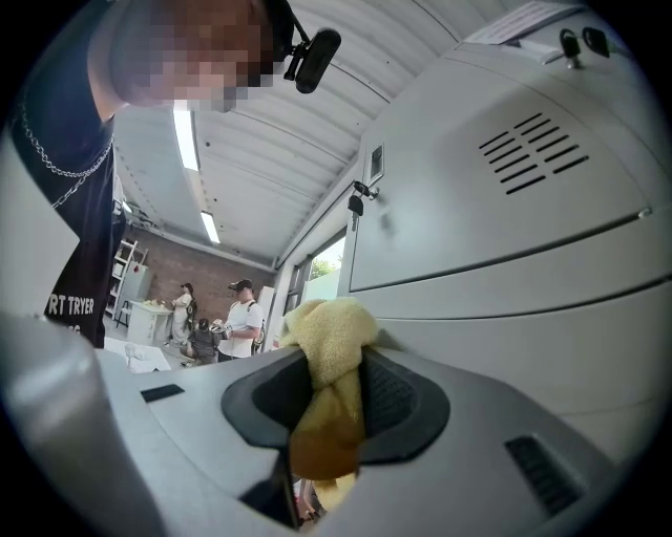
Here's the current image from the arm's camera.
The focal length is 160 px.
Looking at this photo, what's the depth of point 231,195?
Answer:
Roughly 2.17m
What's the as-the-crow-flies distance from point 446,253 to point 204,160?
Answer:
Roughly 2.71m
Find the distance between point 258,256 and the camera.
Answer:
Roughly 4.55m
